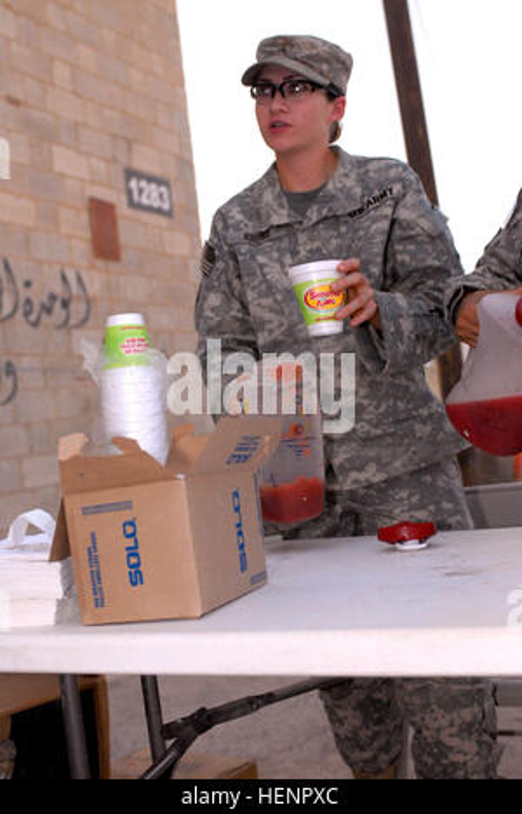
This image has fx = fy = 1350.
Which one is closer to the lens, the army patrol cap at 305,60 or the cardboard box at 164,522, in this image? The cardboard box is closest.
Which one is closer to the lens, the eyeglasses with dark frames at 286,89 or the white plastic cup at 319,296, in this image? The white plastic cup is closest.
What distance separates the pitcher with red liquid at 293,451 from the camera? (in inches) Approximately 91.6 in.
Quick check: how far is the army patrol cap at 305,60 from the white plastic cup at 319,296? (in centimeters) Roughly 64.9 cm.
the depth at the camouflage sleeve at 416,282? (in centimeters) 264.5 cm or so.
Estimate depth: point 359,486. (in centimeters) Roughly 261.9 cm.
